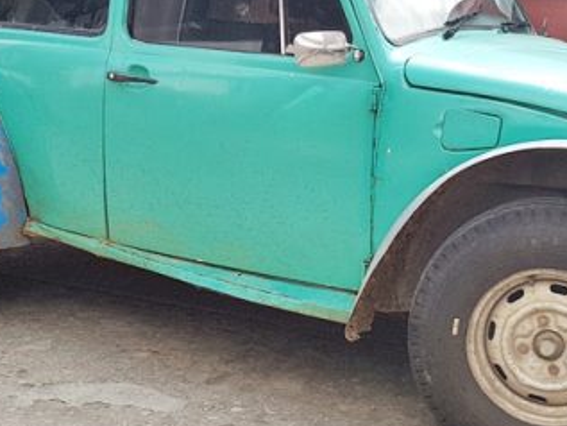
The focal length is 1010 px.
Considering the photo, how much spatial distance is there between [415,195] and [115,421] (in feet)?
3.94

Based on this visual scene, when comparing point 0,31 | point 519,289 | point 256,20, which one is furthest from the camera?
point 0,31

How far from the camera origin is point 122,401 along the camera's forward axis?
344cm

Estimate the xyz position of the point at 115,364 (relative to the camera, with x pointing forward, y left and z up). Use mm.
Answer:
(3745, 606, -544)

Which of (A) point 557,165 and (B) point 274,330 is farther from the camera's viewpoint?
(B) point 274,330

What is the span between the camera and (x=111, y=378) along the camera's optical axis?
3.62m

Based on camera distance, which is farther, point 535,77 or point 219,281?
point 219,281

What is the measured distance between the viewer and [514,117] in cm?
291

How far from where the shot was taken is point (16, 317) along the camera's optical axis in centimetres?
420

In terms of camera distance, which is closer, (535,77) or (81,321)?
(535,77)

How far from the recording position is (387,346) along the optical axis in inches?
154

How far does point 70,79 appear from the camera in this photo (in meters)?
3.74

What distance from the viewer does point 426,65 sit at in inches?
121

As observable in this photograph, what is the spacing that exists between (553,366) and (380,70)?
1020 millimetres

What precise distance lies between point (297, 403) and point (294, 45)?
1194 millimetres

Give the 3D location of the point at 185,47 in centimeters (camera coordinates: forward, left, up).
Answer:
(351, 34, 58)

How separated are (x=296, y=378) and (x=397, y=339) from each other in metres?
0.57

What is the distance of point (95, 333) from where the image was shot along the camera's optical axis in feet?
13.2

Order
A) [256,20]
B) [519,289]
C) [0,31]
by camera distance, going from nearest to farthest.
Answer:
[519,289] < [256,20] < [0,31]

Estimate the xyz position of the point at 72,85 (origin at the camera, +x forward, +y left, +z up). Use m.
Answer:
(3.73, 0.77, 0.47)

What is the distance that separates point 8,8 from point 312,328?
1764 millimetres

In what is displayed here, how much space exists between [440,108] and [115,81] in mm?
1245

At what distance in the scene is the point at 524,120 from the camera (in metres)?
2.89
